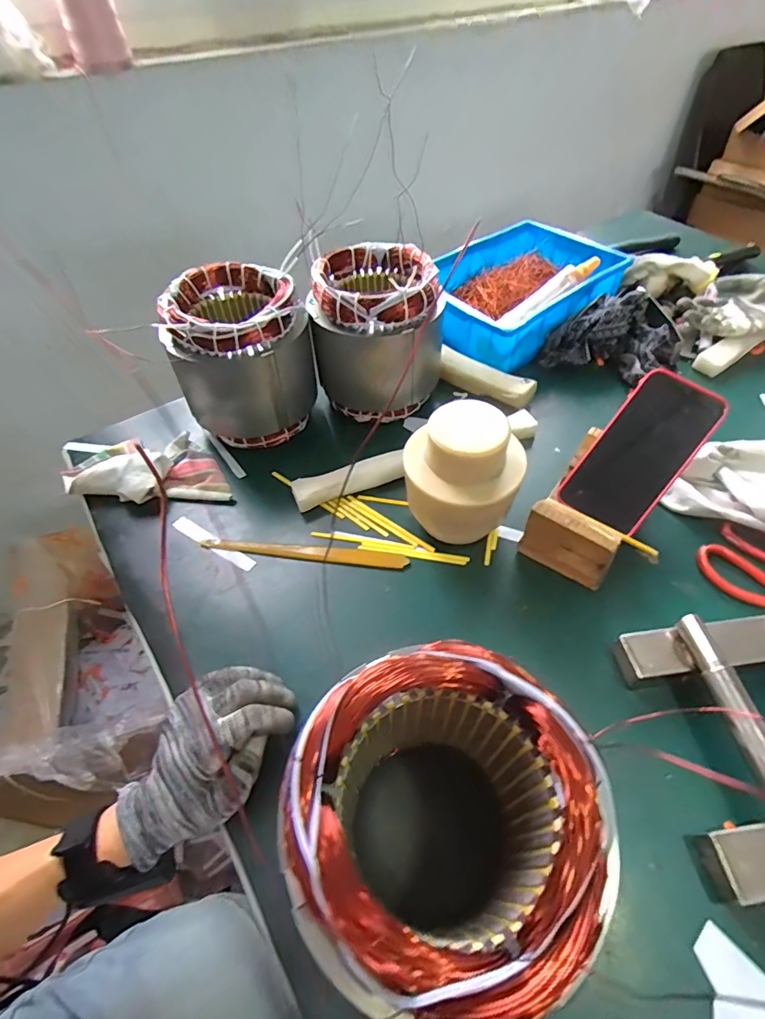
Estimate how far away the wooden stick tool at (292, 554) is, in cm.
49.3
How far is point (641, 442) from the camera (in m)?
0.47
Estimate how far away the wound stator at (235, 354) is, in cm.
56.6
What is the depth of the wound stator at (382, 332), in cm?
58.8
